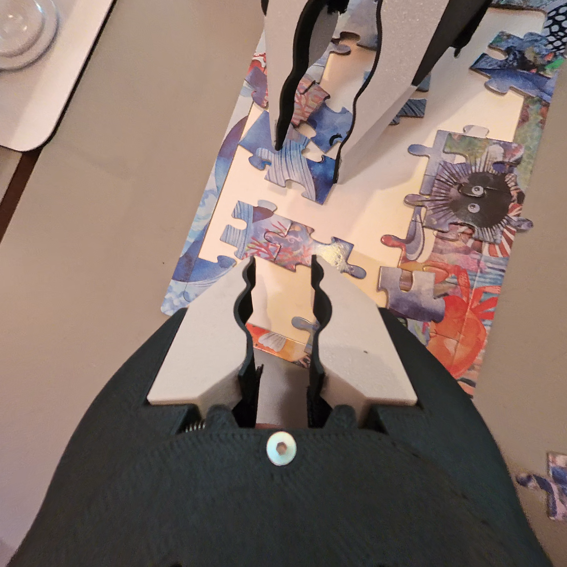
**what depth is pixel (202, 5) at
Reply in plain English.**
Relative to the camera, pixel (202, 5) sits at a depth of 21.3 cm.

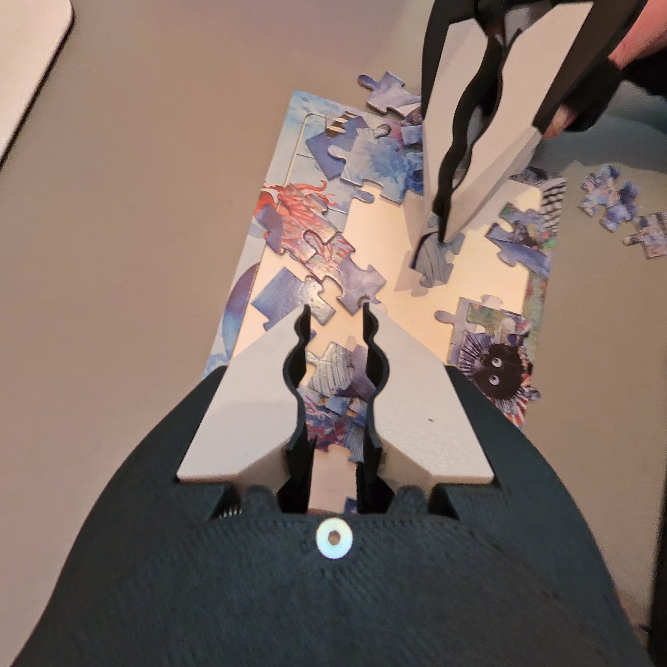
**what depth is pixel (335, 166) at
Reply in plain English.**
Relative to the camera, pixel (335, 166) sits at a depth of 21.0 cm.

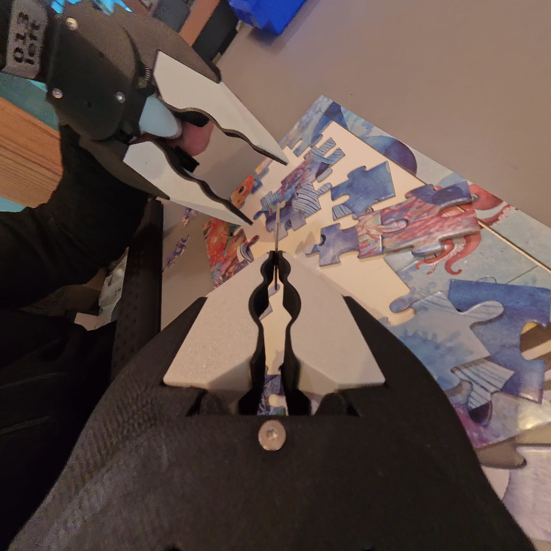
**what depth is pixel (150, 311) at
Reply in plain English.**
Relative to the camera, pixel (150, 311) sits at a depth of 32.0 cm.

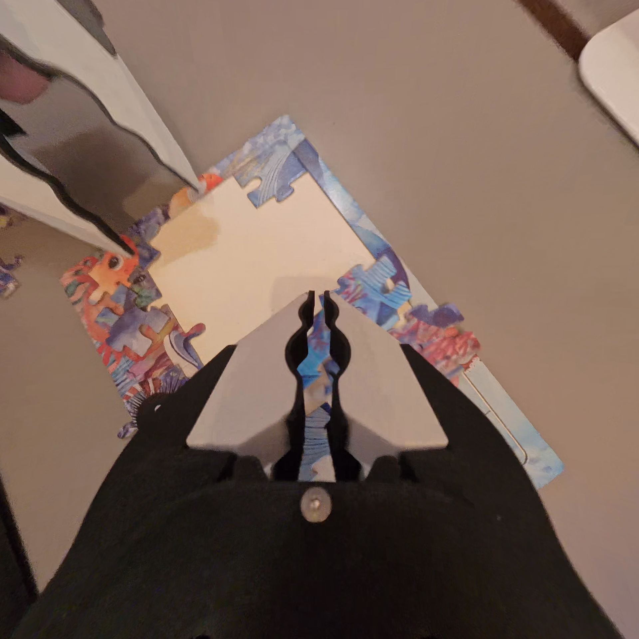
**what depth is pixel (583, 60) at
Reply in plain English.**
Relative to the camera, pixel (583, 60) sits at a depth of 18.4 cm.

